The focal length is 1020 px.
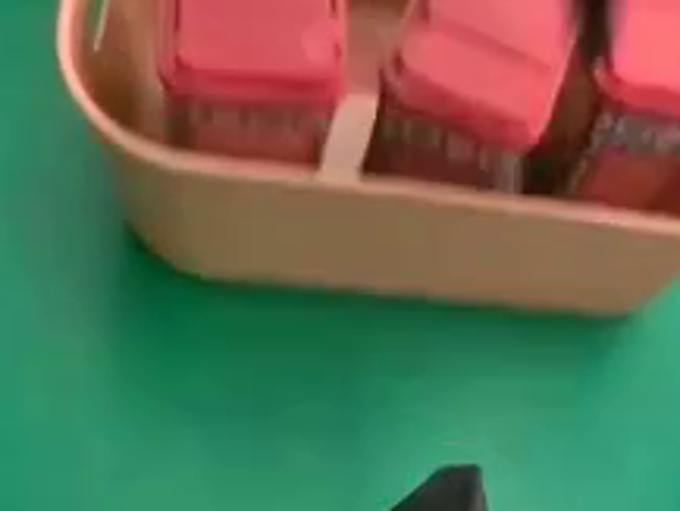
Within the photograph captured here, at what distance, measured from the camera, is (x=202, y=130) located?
27.9 centimetres

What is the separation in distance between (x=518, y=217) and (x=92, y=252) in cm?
13.3

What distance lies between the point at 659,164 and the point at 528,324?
7.1 cm

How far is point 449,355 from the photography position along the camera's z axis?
0.332 m

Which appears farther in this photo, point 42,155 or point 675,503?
point 42,155

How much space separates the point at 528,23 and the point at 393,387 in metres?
0.119

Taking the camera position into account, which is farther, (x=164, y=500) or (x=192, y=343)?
(x=192, y=343)

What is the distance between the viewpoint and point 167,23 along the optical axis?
0.904 ft

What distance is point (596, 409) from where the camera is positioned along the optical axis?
1.074ft

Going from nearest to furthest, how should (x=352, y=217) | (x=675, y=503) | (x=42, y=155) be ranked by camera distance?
(x=352, y=217) → (x=675, y=503) → (x=42, y=155)

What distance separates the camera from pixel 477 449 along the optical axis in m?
0.315

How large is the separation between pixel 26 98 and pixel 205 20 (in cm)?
10.7

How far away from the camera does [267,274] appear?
1.065ft

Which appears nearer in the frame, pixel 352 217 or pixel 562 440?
pixel 352 217

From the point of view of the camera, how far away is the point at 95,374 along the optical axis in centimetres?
31.4

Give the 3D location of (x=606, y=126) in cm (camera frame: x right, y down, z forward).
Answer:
(8.0, -3.9, 30.0)

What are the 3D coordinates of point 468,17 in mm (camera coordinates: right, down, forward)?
(37, -67, 289)

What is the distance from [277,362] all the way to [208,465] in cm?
3.8

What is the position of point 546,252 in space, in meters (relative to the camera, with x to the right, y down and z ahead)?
(0.063, -0.001, 0.307)

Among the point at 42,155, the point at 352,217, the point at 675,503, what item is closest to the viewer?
the point at 352,217

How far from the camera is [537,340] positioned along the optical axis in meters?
0.338

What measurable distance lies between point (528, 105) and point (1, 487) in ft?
0.574

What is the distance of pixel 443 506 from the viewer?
93mm
